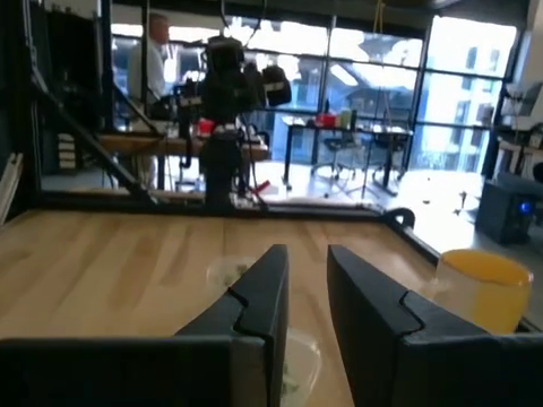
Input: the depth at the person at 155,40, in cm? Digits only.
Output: 303.2
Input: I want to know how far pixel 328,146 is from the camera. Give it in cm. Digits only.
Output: 470.3
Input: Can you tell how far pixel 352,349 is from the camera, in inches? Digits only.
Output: 3.3
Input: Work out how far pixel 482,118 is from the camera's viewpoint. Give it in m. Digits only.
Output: 4.651
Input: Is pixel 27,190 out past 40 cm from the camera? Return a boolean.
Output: true
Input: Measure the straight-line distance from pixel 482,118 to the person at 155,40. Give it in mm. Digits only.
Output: 4018
